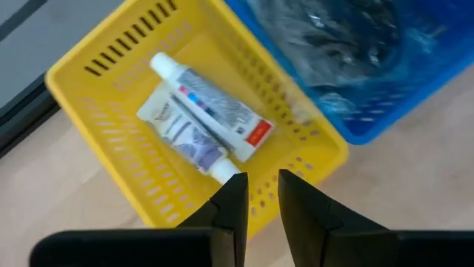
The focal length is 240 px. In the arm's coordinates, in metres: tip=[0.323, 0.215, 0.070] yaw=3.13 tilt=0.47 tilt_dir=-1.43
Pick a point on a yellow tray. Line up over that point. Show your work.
Yellow tray: pixel (111, 170)
Spot straight below the gripper: (260, 171)
Offset right in the picture ≈ -0.085 m
Offset up in the picture ≈ 0.002 m
Picture right, in the arm's axes = (cos(yaw), sin(yaw)) = (cos(3.13), sin(3.13)) = (-1.000, 0.012)
Picture up, in the arm's axes = (-sin(yaw), cos(yaw)) = (-0.012, -1.000)
Move = offset right × picture right + offset up × picture up = -0.085 × (-1.000, 0.012) + 0.002 × (-0.012, -1.000) = (0.085, -0.003) m
Target = tip + move = (0.323, 0.215) + (0.085, -0.003) = (0.408, 0.212) m
Distance to move = √(0.085² + (-0.003)²) = 0.085 m
Lined up before the move (within 0.02 m)? 0.085 ≥ 0.02, so no
